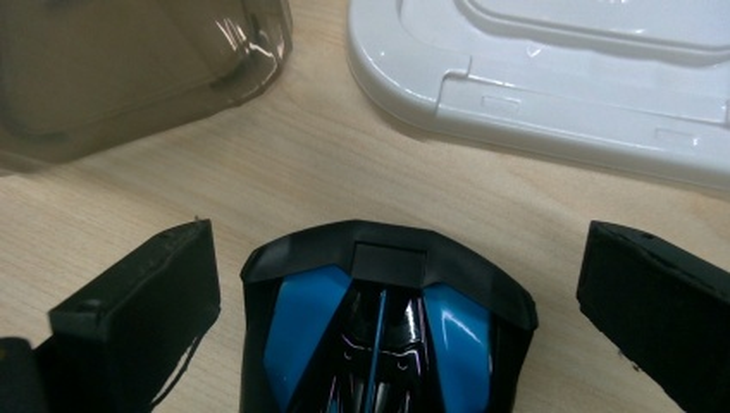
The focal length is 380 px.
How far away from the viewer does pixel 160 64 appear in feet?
0.474

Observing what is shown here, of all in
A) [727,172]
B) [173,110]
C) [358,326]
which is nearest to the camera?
[358,326]

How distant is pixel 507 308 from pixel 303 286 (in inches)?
1.85

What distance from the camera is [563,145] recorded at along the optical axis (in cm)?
11.9

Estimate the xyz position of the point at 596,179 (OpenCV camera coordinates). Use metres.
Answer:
(0.076, -0.009, 0.122)

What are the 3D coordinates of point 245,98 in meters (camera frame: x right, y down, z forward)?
(-0.044, -0.040, 0.138)

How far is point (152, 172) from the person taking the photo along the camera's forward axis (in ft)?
0.442

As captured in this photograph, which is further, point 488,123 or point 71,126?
point 71,126

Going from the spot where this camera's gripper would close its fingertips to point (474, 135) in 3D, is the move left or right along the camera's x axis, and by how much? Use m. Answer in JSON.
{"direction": "right", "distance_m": 0.028}

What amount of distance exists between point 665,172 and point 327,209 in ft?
0.357

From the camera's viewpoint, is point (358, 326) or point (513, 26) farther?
point (513, 26)

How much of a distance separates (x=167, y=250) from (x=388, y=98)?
0.085 meters

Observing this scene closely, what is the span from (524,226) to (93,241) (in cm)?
14.7

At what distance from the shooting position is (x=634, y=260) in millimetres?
70

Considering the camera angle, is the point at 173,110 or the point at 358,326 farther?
the point at 173,110

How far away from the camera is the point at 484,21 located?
131mm

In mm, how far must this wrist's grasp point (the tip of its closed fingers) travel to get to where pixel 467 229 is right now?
26

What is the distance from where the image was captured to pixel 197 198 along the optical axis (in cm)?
13.1

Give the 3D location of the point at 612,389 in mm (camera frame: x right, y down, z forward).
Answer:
(72, 53, 108)

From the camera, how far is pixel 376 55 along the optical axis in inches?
4.89

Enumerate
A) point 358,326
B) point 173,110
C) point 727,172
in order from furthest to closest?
1. point 173,110
2. point 727,172
3. point 358,326

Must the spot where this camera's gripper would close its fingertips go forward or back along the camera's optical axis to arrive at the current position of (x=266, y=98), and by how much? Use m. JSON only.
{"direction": "forward", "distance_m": 0.025}

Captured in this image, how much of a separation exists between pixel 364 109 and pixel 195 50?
71mm

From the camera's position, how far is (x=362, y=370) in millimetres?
88

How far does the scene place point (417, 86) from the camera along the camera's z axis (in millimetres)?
120

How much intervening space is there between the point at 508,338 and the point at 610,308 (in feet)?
0.070

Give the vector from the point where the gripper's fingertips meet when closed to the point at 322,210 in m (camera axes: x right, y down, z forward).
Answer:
(-0.023, -0.005, 0.014)
